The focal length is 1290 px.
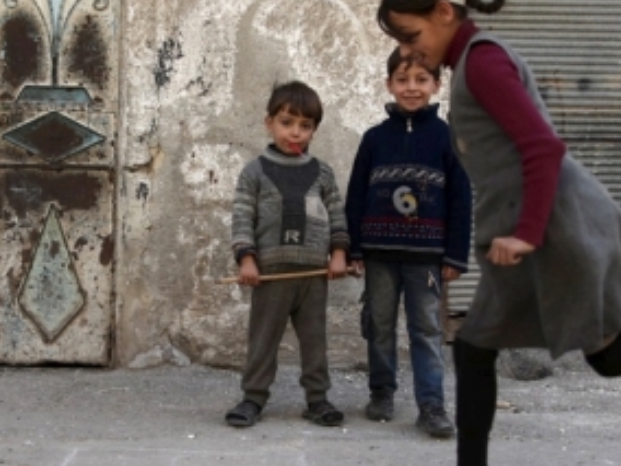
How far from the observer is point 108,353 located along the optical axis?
5.85 meters

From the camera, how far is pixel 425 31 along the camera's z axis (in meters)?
3.61

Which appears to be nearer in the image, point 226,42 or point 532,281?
point 532,281

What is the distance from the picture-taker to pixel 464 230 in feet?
16.2

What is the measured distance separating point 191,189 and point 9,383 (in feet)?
3.87

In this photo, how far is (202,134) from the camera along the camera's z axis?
18.8 ft

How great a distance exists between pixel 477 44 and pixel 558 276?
0.65 meters

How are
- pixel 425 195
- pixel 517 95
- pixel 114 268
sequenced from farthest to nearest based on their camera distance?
pixel 114 268, pixel 425 195, pixel 517 95

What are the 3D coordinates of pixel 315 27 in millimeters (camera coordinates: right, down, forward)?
(20, -915, 5786)

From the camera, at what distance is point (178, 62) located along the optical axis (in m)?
5.70

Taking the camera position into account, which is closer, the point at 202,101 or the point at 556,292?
the point at 556,292

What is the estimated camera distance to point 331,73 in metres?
5.82

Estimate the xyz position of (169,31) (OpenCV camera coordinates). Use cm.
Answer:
(-63, -89, 569)

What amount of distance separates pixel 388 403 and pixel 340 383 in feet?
2.08

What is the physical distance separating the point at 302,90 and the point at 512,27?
163 centimetres

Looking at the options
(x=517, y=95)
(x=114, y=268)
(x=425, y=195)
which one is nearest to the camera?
(x=517, y=95)

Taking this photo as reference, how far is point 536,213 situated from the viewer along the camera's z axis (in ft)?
11.1

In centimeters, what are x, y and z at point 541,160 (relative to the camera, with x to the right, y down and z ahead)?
(59, -18, 340)

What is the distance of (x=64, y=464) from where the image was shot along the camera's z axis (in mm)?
4289

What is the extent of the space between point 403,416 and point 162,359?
121 cm

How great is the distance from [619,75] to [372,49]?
1.23 m

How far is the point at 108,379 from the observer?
5629mm

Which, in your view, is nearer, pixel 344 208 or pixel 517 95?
pixel 517 95
